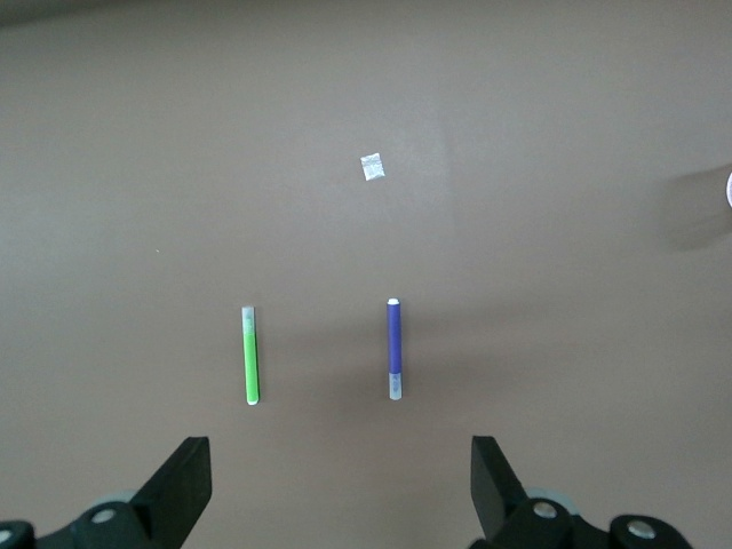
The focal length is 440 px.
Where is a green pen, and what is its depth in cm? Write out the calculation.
Position in the image: (247, 311)
Edge pixels: (247, 306), (253, 403)
Size in pixels = √((253 − 247)² + (403 − 306)²) = 97 px
Physical size ≈ 13.2 cm
Depth = focal length × physical size ÷ size in pixels = 440 × 13.2 ÷ 97 = 59.9 cm
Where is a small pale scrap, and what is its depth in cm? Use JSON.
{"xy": [372, 165], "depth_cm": 55.4}
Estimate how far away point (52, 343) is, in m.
0.610
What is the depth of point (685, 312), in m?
0.548
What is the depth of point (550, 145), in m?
0.537
